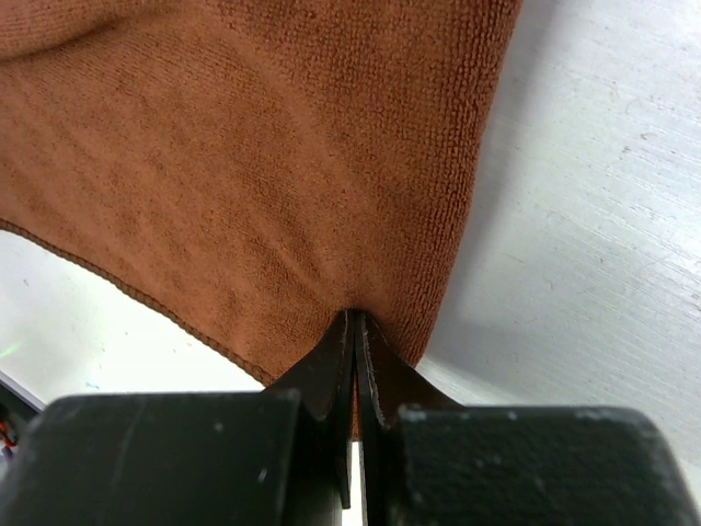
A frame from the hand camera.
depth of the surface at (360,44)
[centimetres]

Approx. 9.9 cm

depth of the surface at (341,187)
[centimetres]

Approx. 11.9 cm

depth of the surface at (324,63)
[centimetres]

Approx. 10.3 cm

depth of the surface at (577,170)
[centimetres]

Approx. 10.2 cm

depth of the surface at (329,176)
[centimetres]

Approx. 11.9 cm

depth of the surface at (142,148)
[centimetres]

Approx. 14.8 cm

